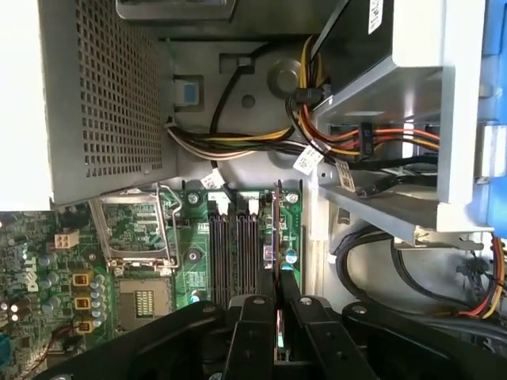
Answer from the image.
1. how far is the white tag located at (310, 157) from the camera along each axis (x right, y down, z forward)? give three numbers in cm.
[3.7, -2.3, 20.3]
